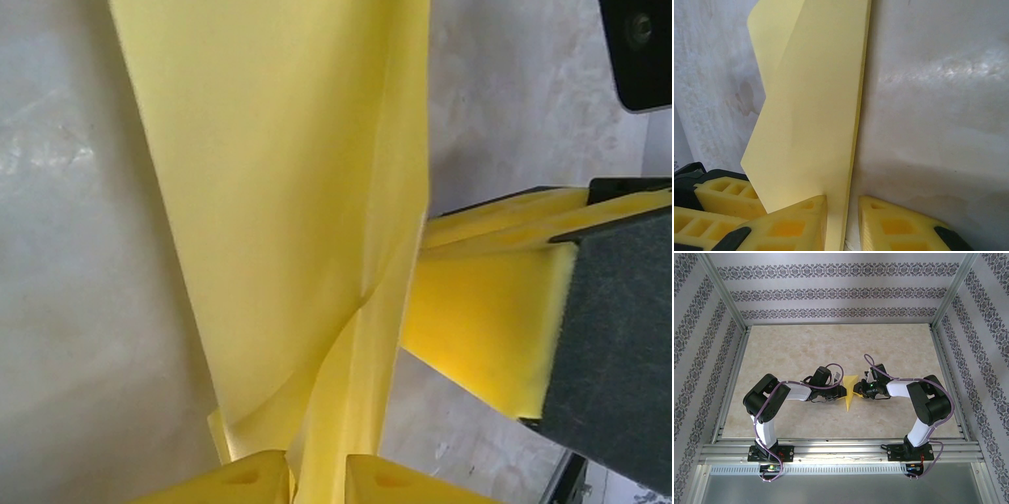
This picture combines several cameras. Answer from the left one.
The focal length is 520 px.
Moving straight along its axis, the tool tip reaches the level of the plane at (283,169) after 3 cm.
